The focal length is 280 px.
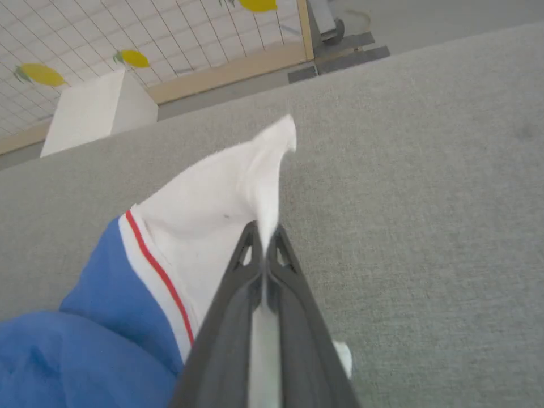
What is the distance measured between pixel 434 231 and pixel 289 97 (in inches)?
5.75

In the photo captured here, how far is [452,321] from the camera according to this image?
0.132m

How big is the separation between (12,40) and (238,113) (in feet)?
2.448

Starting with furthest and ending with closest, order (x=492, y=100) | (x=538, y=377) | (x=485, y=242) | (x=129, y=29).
(x=129, y=29)
(x=492, y=100)
(x=485, y=242)
(x=538, y=377)

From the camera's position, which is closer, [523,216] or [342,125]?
[523,216]

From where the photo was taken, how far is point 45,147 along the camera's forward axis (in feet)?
2.148

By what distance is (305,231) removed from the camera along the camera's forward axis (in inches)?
6.64

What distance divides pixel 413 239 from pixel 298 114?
12.1 cm

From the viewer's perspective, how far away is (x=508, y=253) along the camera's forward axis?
0.139m

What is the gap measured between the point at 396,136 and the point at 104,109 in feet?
2.296

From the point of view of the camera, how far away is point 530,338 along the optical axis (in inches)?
4.84

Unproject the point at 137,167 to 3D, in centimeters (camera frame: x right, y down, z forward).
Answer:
(-11.6, -3.2, 23.4)

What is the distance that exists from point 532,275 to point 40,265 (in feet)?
1.037

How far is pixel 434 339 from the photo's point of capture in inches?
5.16

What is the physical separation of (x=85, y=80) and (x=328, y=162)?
0.815 metres

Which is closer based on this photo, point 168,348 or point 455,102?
point 168,348

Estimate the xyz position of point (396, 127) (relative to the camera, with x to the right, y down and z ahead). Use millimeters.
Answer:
(82, -50, 188)

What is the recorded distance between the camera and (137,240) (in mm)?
168

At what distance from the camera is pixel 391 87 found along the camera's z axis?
0.207 m

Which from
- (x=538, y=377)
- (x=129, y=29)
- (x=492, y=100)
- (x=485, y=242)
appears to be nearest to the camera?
(x=538, y=377)

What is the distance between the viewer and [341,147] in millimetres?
191

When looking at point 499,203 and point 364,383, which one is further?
point 499,203

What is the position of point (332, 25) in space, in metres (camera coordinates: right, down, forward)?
(0.141, -0.419, 0.655)
